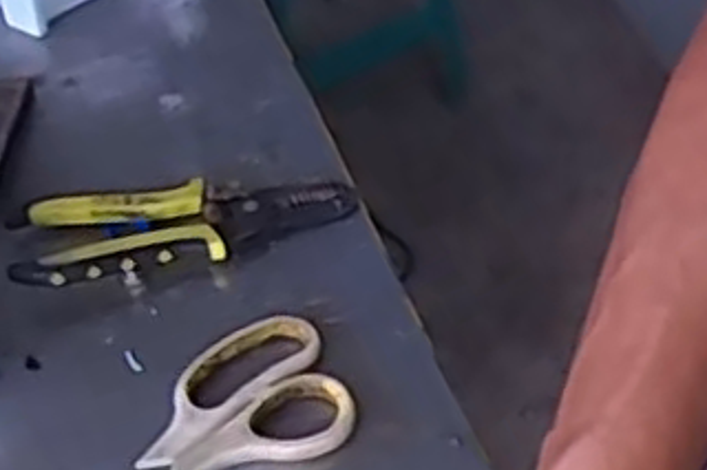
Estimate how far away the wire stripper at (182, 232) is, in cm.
65.4
